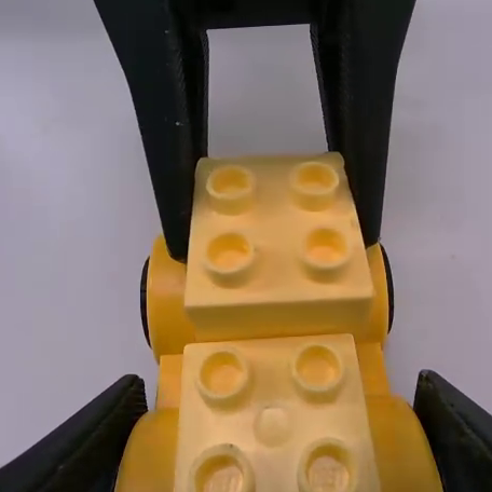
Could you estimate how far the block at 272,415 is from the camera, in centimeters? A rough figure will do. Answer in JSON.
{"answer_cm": 7}
